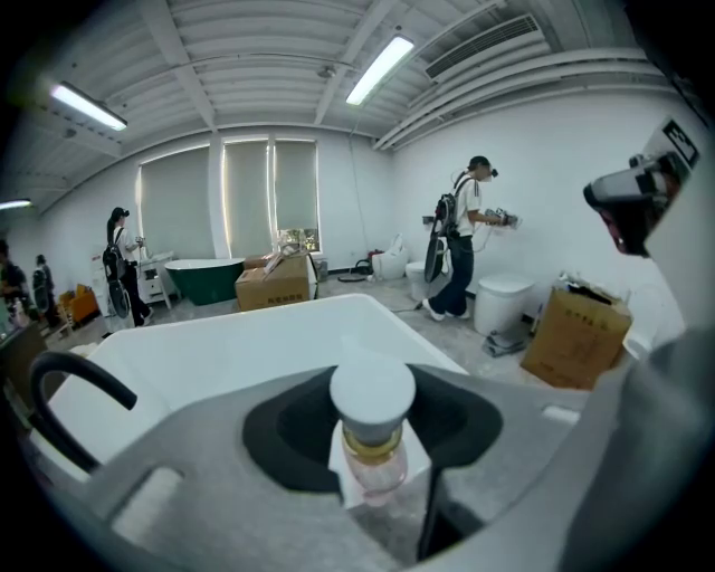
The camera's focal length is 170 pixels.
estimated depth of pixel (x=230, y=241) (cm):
257
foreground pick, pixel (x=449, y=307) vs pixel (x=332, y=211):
pixel (x=449, y=307)
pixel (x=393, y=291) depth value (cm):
261
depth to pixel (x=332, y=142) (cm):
281
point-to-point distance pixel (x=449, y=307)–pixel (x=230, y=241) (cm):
364
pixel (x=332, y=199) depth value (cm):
314
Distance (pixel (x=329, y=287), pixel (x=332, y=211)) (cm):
158
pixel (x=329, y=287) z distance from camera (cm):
274
